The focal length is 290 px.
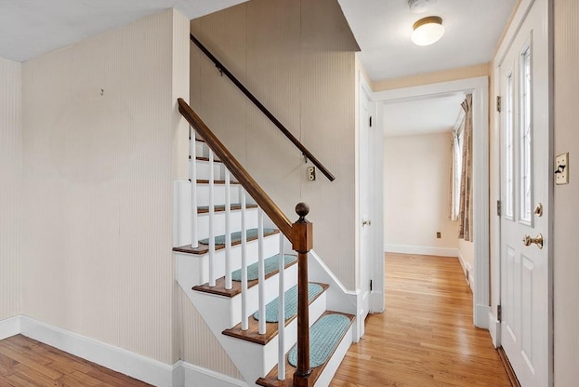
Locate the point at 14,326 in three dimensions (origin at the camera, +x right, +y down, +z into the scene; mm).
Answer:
(-2226, 1079, 2354)

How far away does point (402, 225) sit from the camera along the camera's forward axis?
18.7ft

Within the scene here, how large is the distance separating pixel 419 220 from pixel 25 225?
5628mm

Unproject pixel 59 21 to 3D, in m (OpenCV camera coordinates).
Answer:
(-1.42, -1.06, 1.81)

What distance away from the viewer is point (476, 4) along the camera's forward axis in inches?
67.2

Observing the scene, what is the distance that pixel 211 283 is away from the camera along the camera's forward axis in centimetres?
164

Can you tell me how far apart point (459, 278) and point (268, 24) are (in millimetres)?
3892

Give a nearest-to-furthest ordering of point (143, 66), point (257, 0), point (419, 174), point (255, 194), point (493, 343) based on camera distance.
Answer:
1. point (255, 194)
2. point (143, 66)
3. point (493, 343)
4. point (257, 0)
5. point (419, 174)

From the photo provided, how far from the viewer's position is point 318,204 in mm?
2414

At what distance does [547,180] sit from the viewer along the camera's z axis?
130 cm

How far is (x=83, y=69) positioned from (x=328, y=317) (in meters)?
2.53

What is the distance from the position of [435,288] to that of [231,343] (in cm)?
288

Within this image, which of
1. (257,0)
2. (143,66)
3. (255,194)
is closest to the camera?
(255,194)

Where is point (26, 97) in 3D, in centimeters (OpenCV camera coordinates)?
(-215, -79, 238)

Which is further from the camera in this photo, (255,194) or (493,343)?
(493,343)

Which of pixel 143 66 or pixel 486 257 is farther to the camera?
pixel 486 257

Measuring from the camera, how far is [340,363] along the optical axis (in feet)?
6.46

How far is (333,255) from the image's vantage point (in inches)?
93.5

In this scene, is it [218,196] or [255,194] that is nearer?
[255,194]

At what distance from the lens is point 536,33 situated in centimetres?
143

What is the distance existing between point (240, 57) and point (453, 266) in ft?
14.1

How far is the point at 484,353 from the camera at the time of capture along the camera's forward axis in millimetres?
2102

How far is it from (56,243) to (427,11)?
9.78ft
